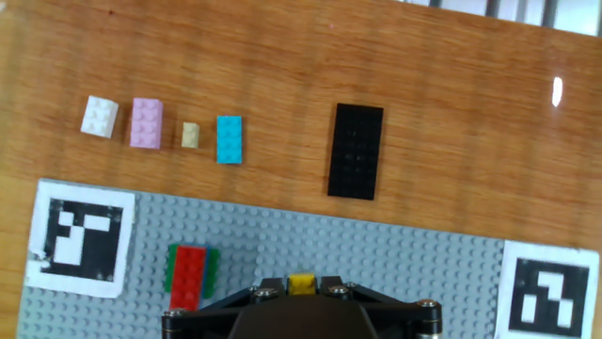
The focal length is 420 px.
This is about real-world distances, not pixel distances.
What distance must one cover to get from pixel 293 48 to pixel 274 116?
4.9cm

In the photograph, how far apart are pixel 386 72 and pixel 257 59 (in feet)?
0.292

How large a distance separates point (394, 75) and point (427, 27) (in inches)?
1.58

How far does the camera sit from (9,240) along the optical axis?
0.288 m

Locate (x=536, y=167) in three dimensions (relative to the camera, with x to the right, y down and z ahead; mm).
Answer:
(158, -6, 291)

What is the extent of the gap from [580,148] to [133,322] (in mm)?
326

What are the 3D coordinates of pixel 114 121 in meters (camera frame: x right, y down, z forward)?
(-0.128, -0.037, 0.288)

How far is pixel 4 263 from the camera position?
28.8 cm

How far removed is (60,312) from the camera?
28.7cm

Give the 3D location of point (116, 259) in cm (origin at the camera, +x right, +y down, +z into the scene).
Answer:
(-12.6, 5.6, 28.5)

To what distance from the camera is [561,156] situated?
29.1cm

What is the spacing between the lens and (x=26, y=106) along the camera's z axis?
29.1 cm

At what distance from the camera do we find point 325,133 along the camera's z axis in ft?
0.955

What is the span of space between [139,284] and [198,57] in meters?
0.159

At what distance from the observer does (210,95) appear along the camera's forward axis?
0.292 metres

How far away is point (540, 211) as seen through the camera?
0.290 metres

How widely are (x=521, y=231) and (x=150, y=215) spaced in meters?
0.251

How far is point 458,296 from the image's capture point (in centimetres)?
28.6
